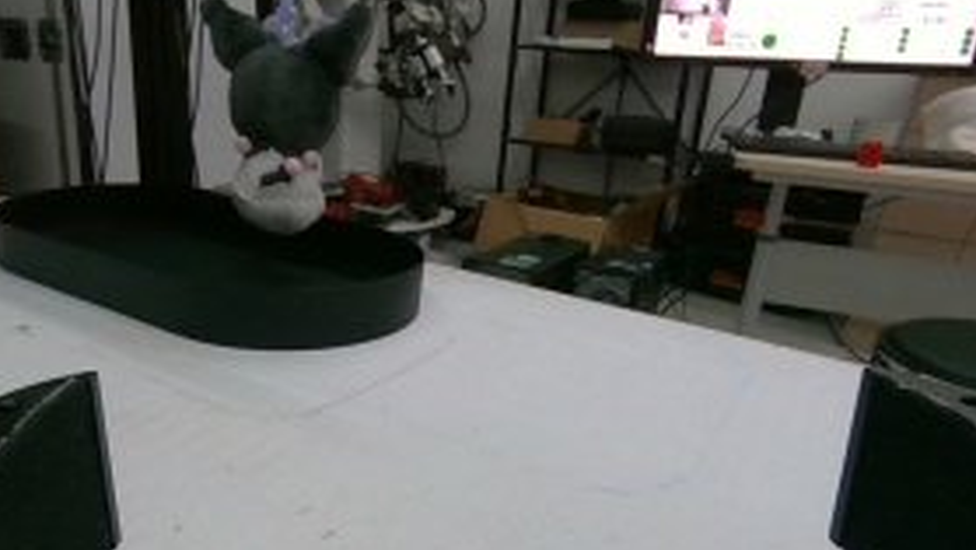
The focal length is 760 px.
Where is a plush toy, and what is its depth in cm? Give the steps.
Location: (292, 71)
Edge pixels: (273, 229), (286, 33)
Size in the image = √((286 - 273)² + (229 - 33)²) = 196 px
Physical size ≈ 11.1 cm
Distance from the camera = focal length · physical size / size in the image = 760 · 11.1 / 196 = 43.0 cm
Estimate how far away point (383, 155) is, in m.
3.450
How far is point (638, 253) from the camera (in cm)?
188.7
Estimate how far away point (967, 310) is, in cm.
158.4
